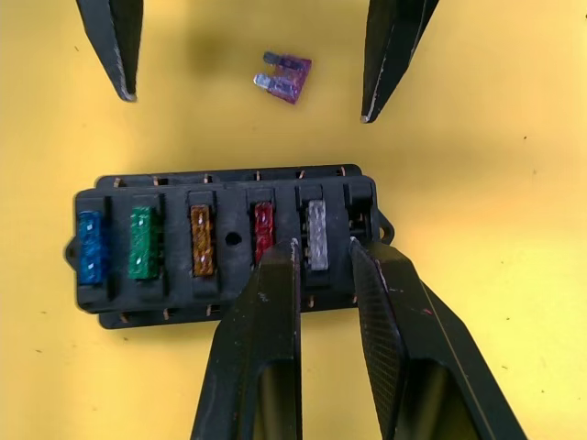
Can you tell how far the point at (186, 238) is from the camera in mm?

115 mm.

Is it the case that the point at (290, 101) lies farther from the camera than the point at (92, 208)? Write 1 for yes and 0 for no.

1

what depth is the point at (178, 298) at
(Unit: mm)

113 mm.

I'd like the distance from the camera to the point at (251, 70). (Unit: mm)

139 mm.

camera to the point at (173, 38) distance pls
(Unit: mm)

136 mm.

